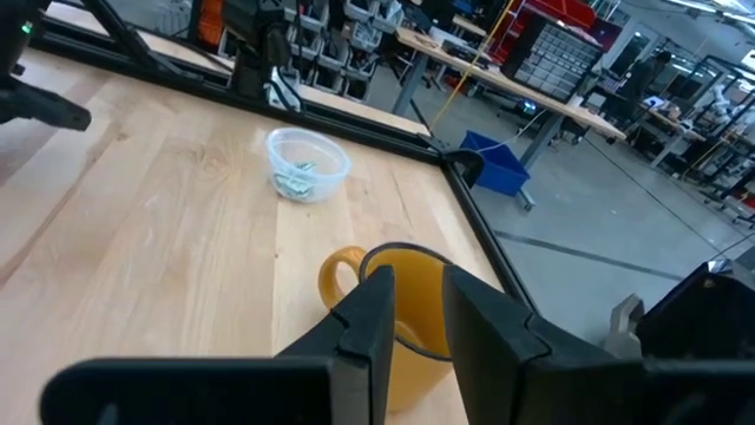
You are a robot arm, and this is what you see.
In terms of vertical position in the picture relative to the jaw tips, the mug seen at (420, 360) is further down.
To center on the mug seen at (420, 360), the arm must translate right.
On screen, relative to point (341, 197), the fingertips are lower.
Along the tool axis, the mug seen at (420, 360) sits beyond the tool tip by 4.1 inches.
